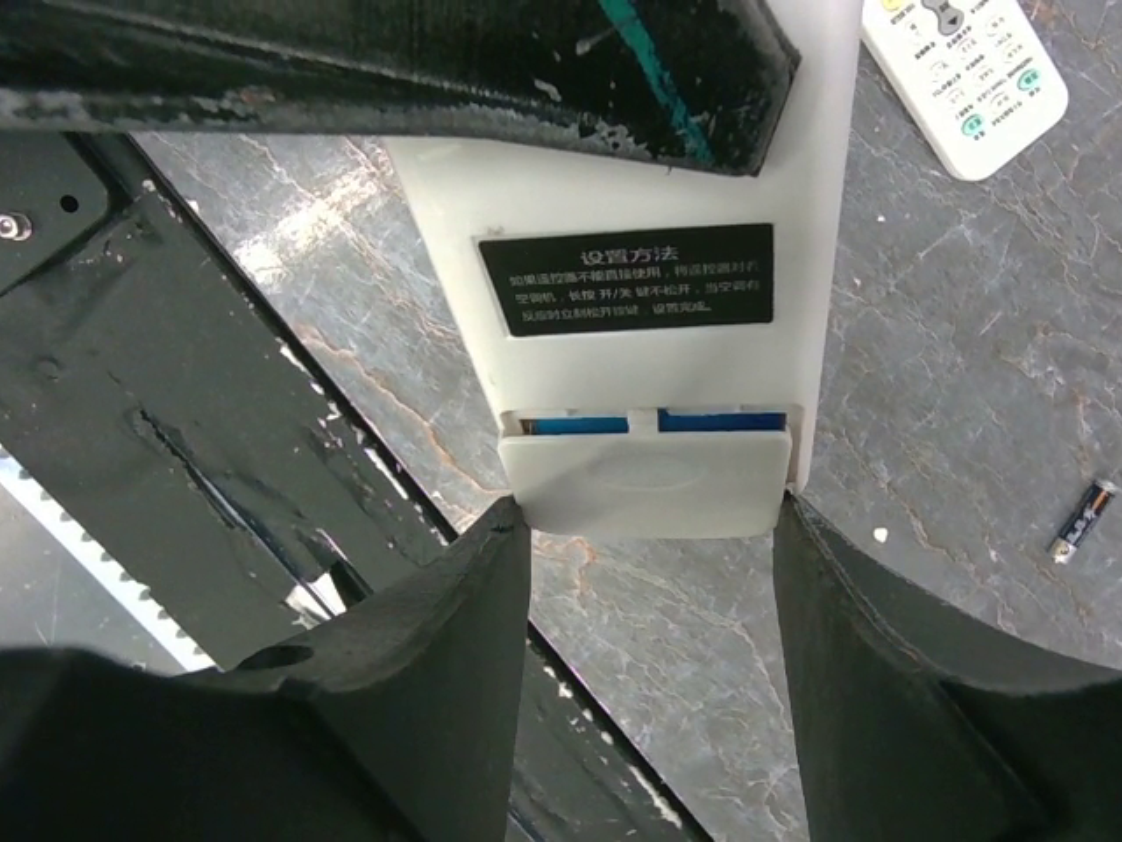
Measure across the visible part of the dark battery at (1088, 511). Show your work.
Physical size ≈ 4.2 cm
Endpoints: (1054, 561), (1108, 483)
Apparent size = √((1108 - 1054)² + (561 - 483)²) = 95 px
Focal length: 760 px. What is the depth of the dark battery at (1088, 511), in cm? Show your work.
Depth = focal length × physical size / apparent size = 760 × 4.2 / 95 = 33.6 cm
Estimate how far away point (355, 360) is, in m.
0.302
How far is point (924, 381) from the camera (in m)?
0.322
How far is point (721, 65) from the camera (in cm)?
6.9
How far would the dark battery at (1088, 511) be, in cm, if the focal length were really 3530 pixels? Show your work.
Depth = focal length × physical size / apparent size = 3530 × 4.2 / 95 = 156.1 cm
